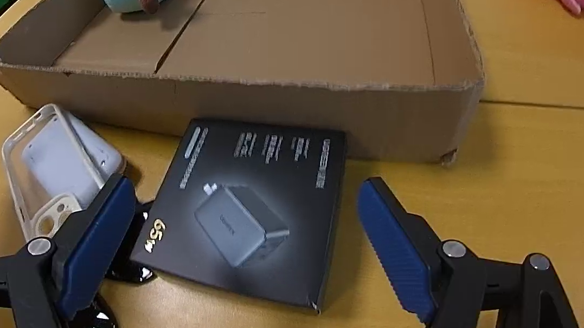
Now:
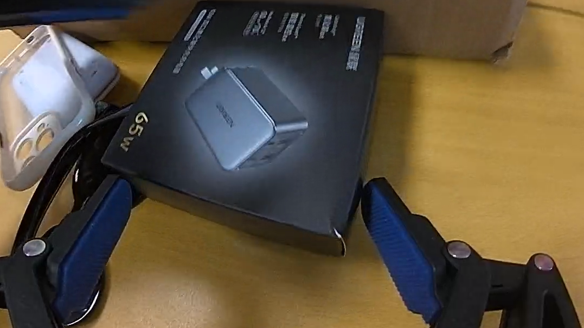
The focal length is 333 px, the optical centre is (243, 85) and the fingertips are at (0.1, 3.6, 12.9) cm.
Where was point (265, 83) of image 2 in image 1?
[255, 199]
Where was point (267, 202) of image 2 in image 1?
[263, 287]
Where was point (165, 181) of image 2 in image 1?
[185, 274]
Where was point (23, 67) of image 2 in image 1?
[31, 141]
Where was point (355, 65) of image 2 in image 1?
[322, 184]
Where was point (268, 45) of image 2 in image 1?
[255, 167]
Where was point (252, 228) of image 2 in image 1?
[253, 302]
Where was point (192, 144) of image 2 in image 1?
[204, 248]
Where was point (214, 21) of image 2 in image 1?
[208, 141]
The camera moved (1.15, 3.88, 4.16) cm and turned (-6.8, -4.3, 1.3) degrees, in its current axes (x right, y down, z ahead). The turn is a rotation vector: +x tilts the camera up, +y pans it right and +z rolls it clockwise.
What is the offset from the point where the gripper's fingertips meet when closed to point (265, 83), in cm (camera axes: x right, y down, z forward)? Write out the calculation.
Match in image 1: (255, 199)
Lens distortion: too large to triangulate
Estimated depth ≈ 12.5 cm
Right of the camera = (x − centre x) × depth ÷ focal length = (265 − 243) × 12.5 ÷ 333 = 0.8 cm
Down from the camera = (y − centre y) × depth ÷ focal length = (83 − 85) × 12.5 ÷ 333 = -0.1 cm
From the fingertips = (right, down, depth) − fingertips = (0.8, -0.1, 12.5) − (0.1, 3.6, 12.9) = (0.7, -3.7, -0.4) cm
Between the fingers? no
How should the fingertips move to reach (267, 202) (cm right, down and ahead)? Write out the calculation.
Match in image 1: (263, 287)
Lens distortion: too large to triangulate
Estimated depth ≈ 9.8 cm
Right of the camera ≈ 0.7 cm
Down from the camera ≈ 3.6 cm
From the fingertips = (right, down, depth) − fingertips = (0.7, 3.6, 9.8) − (0.1, 3.6, 12.9) = (0.6, 0.0, -3.1) cm
Between the fingers? maybe
